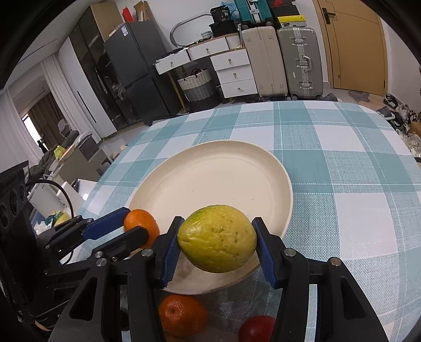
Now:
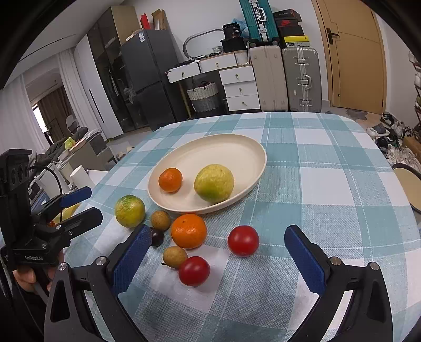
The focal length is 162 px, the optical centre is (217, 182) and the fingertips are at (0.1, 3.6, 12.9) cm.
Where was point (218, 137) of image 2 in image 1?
[214, 145]
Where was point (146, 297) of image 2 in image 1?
out of view
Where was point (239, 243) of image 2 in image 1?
out of view
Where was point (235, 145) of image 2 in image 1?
[238, 156]
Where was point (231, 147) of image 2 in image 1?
[234, 160]
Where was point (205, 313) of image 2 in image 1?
out of view
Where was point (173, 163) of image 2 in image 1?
[158, 185]
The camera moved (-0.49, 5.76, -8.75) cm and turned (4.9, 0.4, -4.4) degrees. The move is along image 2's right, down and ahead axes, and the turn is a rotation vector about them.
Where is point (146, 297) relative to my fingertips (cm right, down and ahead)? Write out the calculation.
In image 1: out of view, so can't triangulate
Depth by eye ≈ 13.2 cm
Right of the camera ≈ -7.9 cm
Down from the camera ≈ 12.8 cm
Offset = (right, down, depth) − fingertips = (-7.9, 12.8, 13.2) − (0.1, 3.6, 12.9) = (-8.0, 9.2, 0.3) cm
If I closed now, would that point be between the fingertips? no
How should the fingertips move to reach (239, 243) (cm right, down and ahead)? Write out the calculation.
In image 1: out of view, so can't triangulate
Depth by eye ≈ 14.0 cm
Right of the camera ≈ 1.9 cm
Down from the camera ≈ 5.6 cm
Offset = (right, down, depth) − fingertips = (1.9, 5.6, 14.0) − (0.1, 3.6, 12.9) = (1.8, 2.0, 1.1) cm
If I closed now, would that point be between the fingertips? no
